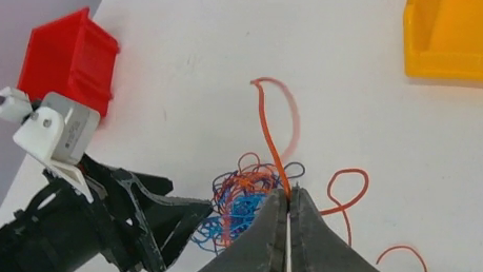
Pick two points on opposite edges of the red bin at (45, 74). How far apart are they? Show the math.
True span: about 14.0 cm
Edge pixels: (27, 45), (113, 67)
Span in pixels = sqrt((113 - 27)^2 + (67 - 45)^2) = 89 px
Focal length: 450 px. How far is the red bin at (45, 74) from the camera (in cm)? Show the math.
Distance = focal length * true span / span in pixels = 450 * 14.0 / 89 = 70.8 cm
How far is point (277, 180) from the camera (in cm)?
52.5
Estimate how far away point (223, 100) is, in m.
0.61
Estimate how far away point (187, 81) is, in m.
0.65
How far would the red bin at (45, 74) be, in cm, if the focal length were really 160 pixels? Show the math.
Distance = focal length * true span / span in pixels = 160 * 14.0 / 89 = 25.2 cm
